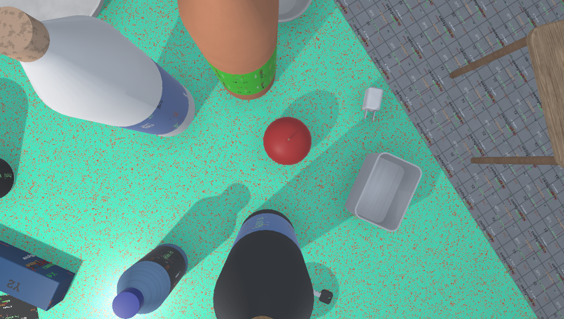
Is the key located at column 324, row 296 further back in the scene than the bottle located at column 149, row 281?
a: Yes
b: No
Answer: a
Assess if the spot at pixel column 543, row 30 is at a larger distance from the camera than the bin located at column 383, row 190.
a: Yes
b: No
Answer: a
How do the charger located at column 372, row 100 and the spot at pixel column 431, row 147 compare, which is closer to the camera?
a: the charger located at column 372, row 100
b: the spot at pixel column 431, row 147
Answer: a
